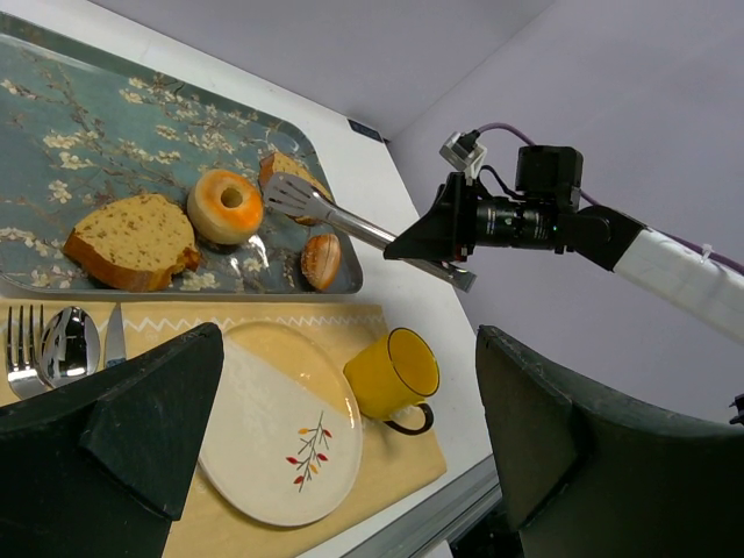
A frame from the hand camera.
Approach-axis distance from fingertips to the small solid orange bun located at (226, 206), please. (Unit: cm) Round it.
Approx. 32 centimeters.
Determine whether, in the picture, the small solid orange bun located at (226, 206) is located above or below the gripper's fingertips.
Above.
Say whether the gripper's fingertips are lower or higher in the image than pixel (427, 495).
Higher.
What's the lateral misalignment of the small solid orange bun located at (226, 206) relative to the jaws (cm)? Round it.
Left 15 centimeters.
